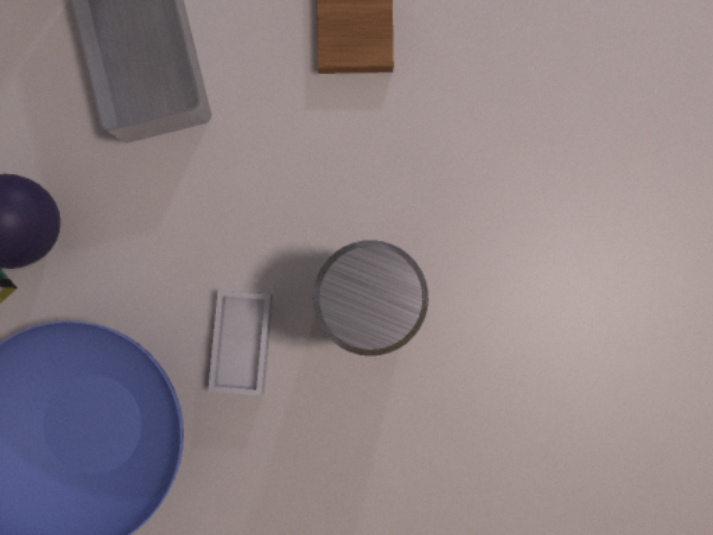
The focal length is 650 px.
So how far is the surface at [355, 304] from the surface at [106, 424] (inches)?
9.4 inches
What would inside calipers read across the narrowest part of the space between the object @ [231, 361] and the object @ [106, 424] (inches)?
0.9 inches
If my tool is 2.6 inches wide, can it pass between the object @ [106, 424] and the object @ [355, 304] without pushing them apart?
yes
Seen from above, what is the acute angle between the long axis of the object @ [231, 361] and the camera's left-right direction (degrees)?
85 deg
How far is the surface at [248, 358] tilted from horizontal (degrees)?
0 deg
